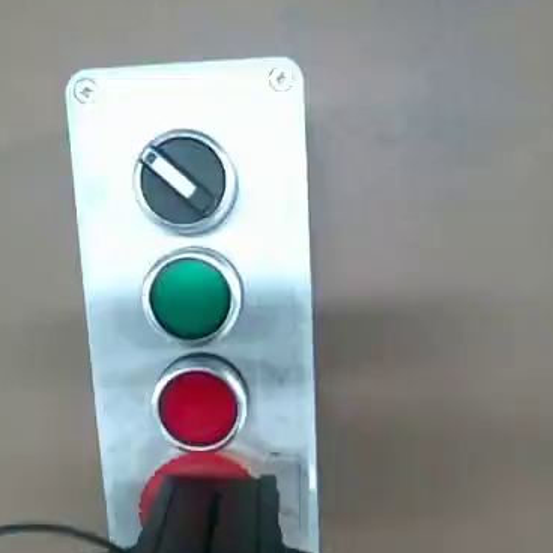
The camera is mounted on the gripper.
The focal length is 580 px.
If this photo were printed across a two-page spread, which page would the round green button located at (188, 298) be on, left or right?

left

With pixel columns counted from the left edge, is the black selector knob's column minus the centre column positive or negative?

negative

